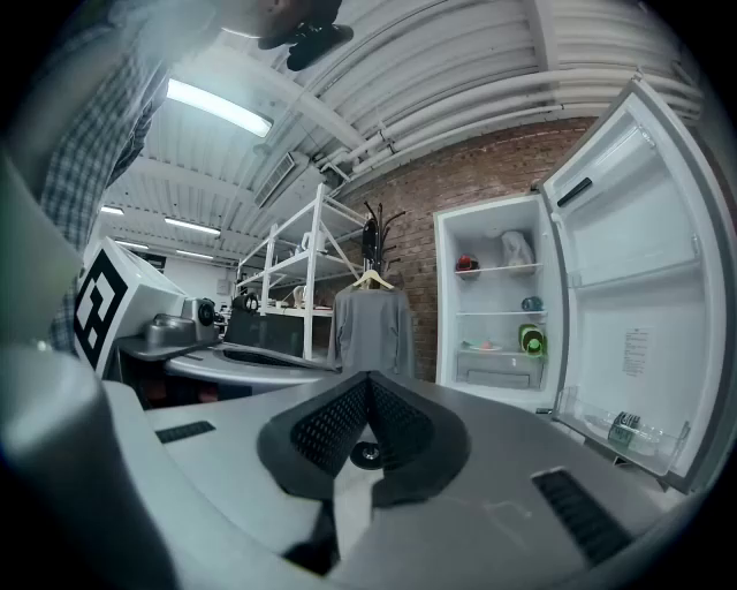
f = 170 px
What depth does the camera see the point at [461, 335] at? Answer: 851 millimetres
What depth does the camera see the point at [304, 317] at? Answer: 1104 millimetres
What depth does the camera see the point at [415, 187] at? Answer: 1460 millimetres
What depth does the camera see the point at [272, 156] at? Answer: 1767 millimetres
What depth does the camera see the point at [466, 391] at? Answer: 582 millimetres
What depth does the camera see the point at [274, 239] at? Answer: 1821 millimetres
